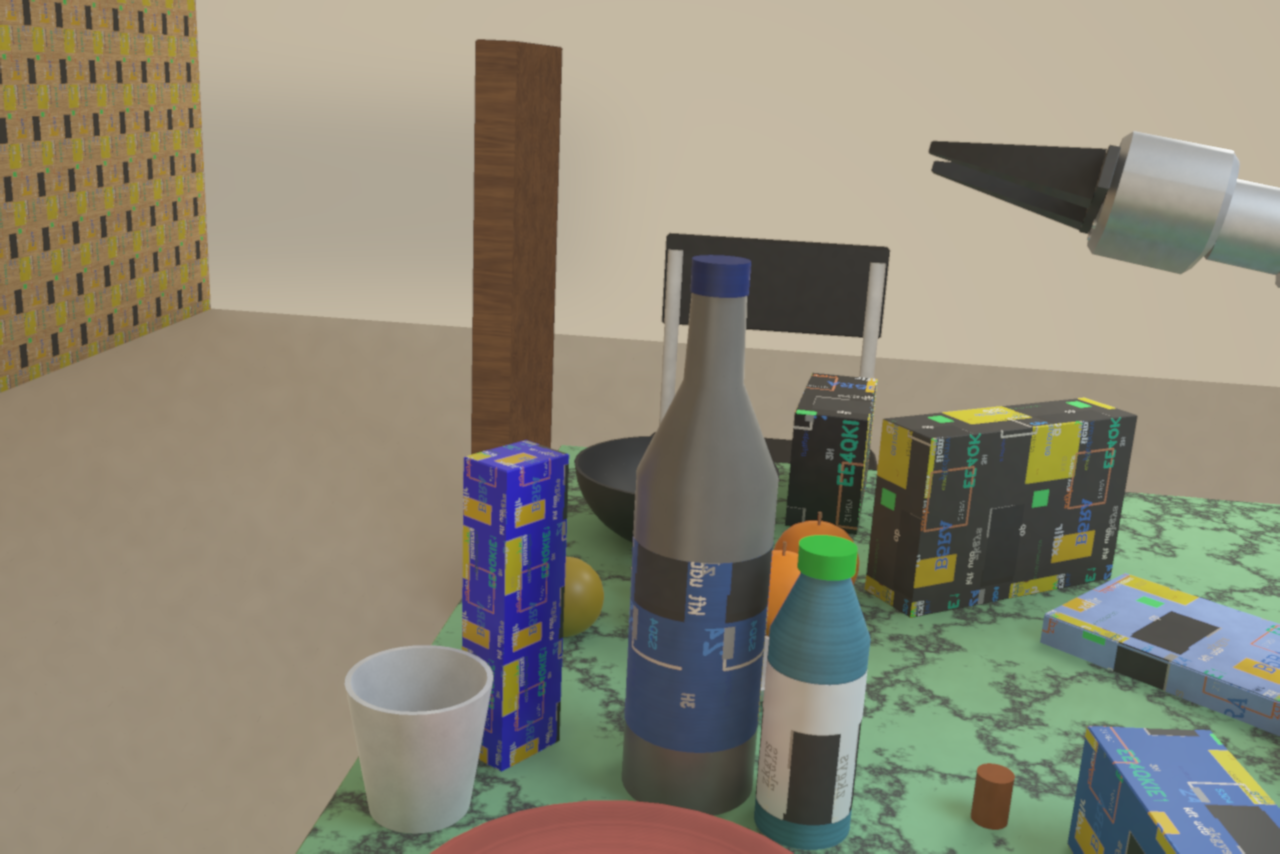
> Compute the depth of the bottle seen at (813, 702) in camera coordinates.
Roughly 62.9 cm.
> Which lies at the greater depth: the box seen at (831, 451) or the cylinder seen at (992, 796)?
The box, I'd say.
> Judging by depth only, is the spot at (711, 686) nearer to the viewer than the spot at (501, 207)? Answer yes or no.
yes
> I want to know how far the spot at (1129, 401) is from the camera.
Roughly 479.2 cm from the viewpoint.
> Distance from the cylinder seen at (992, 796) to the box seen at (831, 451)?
About 45.7 cm, straight-line.
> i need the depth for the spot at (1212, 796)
The camera is 58.8 cm from the spot at (1212, 796).
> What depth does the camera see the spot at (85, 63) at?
It's about 449.0 cm away.
